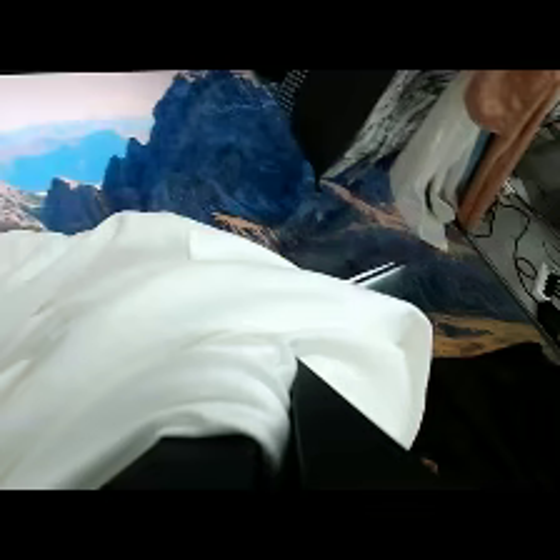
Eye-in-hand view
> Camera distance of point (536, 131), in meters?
Looks like 1.016 m.
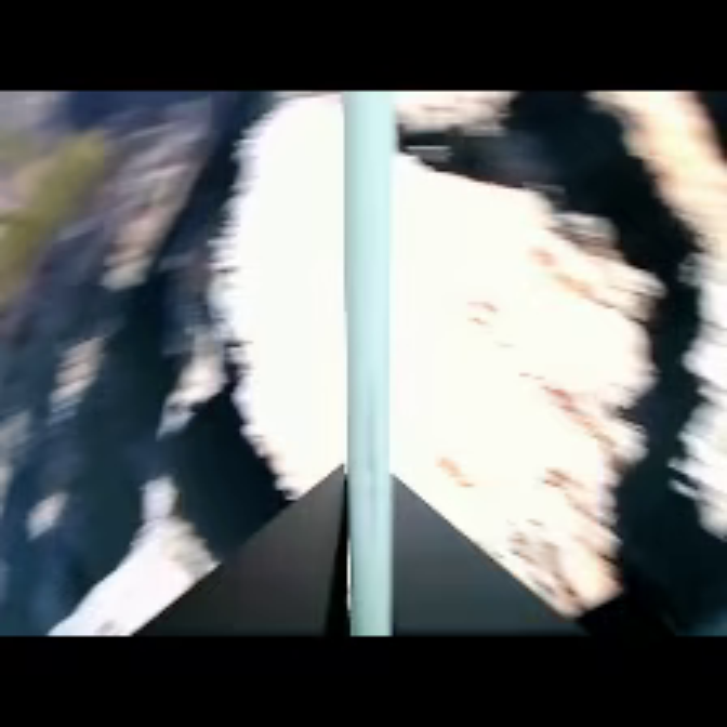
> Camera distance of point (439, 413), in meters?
Looks like 0.382 m.
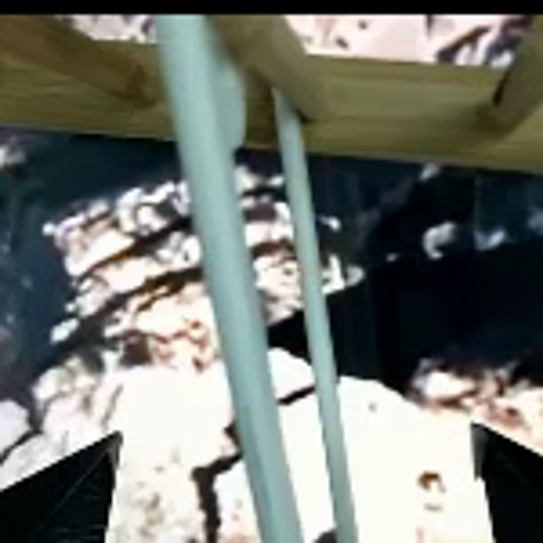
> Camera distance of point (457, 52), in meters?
Looks like 0.187 m.
